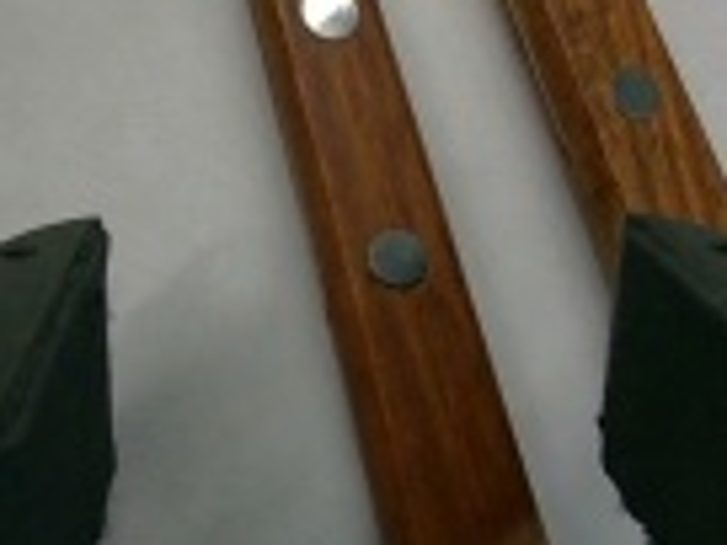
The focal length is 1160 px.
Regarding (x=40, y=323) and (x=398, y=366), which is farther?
(x=398, y=366)

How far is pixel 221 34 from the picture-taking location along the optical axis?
13.0 centimetres

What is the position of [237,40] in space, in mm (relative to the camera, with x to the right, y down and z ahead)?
(-14, -26, 130)

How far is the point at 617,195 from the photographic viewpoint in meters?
0.126

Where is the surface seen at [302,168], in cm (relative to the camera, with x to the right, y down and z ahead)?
(-0.7, -1.1, 12.3)

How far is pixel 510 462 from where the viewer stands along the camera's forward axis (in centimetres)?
11.8

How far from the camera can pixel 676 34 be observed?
142mm

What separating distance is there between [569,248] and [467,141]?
17mm

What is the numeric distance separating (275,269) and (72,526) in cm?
4.8

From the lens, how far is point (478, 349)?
0.394ft

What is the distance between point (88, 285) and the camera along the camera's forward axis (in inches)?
3.46

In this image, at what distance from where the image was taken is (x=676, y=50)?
142 mm

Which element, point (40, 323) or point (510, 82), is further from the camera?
point (510, 82)

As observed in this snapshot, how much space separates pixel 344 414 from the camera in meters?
0.123

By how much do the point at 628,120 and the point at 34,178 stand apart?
0.064 m

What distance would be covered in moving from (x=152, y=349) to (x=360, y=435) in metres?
0.023

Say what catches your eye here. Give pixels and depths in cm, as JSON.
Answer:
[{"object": "fork handle", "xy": [585, 34], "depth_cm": 12.9}, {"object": "knife handle", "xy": [414, 349], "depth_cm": 11.8}]
